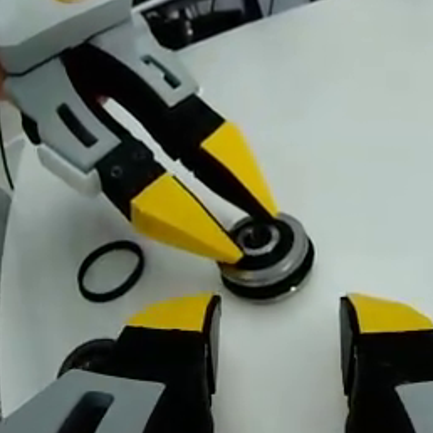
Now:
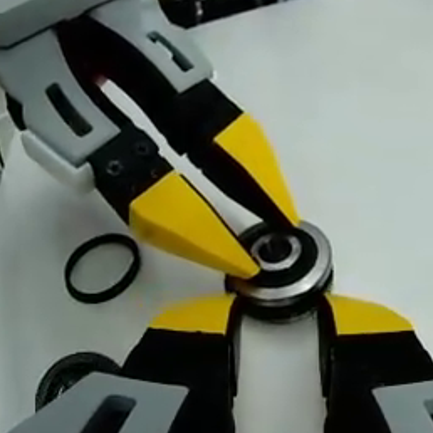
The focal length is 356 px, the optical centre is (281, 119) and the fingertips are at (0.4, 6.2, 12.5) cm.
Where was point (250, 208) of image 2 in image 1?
[235, 203]
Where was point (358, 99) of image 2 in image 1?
[337, 103]
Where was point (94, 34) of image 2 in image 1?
[95, 59]
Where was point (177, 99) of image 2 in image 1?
[168, 113]
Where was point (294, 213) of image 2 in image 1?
[273, 206]
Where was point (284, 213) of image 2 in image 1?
[264, 207]
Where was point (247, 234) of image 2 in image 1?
[234, 226]
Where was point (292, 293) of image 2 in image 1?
[273, 274]
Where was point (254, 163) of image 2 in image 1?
[236, 164]
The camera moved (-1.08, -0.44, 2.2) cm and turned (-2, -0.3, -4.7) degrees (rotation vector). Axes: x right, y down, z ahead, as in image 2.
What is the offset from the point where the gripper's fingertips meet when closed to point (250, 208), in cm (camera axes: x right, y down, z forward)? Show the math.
Match in image 1: (235, 203)
Lens distortion: small
Without the rotation = (235, 203) rotated by (2, 0.3, 4.7) degrees = (231, 186)
Shift in y = 186 - 208 = -22 px
Pixels from centre = 186 - 119 = 67 px
Depth = (focal length × move down - pixels from centre × move ahead) / shift = (356 × (-0.44) - 67 × 2.2) / (-22) = (-156.64 - 147.4) / (-22) = -304.04 / (-22) = 13.8 cm
Right of the camera ≈ -1.2 cm
Down from the camera ≈ 3.6 cm
Offset = (right, down, depth) - fingertips = (-1.2, 3.6, 13.8) - (0.4, 6.2, 12.5) = (-1.6, -2.6, 1.3) cm
Between the fingers? no
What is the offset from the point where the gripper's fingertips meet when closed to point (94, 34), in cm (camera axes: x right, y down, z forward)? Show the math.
Match in image 1: (95, 59)
Lens distortion: too large to triangulate
Depth ≈ 14.2 cm
Right of the camera ≈ -8.4 cm
Down from the camera ≈ -3.9 cm
Offset = (right, down, depth) - fingertips = (-8.4, -3.9, 14.2) - (0.4, 6.2, 12.5) = (-8.8, -10.1, 1.7) cm
Between the fingers? no
